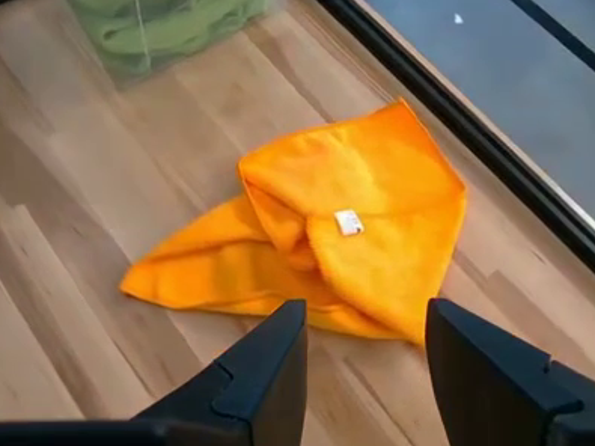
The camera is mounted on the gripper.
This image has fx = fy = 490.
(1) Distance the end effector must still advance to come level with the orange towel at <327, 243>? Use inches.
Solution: 10.0 inches.
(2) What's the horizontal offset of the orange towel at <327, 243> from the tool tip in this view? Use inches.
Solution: Left by 0.5 inches.
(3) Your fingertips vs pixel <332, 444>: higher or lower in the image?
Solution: Higher.
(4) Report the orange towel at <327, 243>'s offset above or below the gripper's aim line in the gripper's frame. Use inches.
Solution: Down by 3.2 inches.
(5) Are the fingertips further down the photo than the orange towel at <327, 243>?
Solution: Yes.
